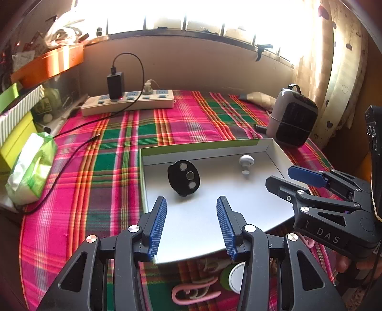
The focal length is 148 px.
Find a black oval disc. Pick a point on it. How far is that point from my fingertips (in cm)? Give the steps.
Where the fingertips would meet: at (190, 201), depth ≈ 13.1 cm
Black oval disc: at (184, 178), depth ≈ 18.5 cm
Ahead = object depth − fingertip depth = 18.5 − 13.1 = 5.4 cm
Right of the fingertips ≈ -0.8 cm
Down from the fingertips ≈ -1.5 cm
Distance = √(ahead² + right² + down²) = √(5.4² + (-0.8)² + (-1.5)²) = 5.7 cm
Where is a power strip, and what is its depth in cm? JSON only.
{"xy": [129, 102], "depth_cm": 31.4}
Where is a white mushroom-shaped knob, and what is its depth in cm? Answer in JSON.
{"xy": [246, 163], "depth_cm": 22.3}
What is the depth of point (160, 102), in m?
0.335
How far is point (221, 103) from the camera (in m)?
0.420
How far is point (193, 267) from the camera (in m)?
0.130
